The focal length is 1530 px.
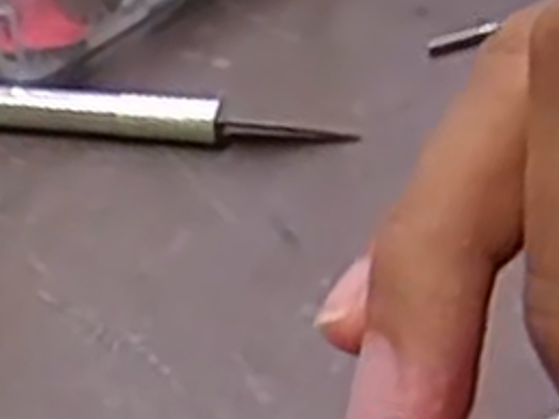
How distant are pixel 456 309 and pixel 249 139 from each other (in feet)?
0.390

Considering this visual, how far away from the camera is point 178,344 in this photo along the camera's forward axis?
9.92 inches

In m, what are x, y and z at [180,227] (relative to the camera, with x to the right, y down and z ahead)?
(-0.018, 0.003, 0.271)

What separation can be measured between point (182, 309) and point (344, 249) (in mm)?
30

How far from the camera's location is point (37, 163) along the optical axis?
0.930 feet

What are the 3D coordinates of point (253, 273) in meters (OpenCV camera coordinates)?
(-0.004, 0.011, 0.261)

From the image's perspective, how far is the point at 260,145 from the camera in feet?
0.925

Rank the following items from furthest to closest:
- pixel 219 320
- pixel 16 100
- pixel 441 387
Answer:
pixel 16 100 > pixel 219 320 > pixel 441 387

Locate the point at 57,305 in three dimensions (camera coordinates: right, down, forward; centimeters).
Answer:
(-3.8, 1.6, 25.9)

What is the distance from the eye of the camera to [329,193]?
0.897 feet

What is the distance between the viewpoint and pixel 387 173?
27.7cm

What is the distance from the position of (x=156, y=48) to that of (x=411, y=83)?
5.1 centimetres

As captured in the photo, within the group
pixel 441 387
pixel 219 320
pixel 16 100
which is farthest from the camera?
pixel 16 100

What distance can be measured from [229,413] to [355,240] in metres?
0.041

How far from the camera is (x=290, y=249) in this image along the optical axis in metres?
0.265

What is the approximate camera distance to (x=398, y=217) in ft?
0.573

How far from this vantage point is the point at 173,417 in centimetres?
24.3

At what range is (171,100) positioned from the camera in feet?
0.922

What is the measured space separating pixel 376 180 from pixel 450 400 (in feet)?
0.365

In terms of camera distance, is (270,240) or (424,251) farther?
(270,240)

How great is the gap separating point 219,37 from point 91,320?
0.075 meters

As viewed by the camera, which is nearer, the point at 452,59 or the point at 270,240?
the point at 270,240
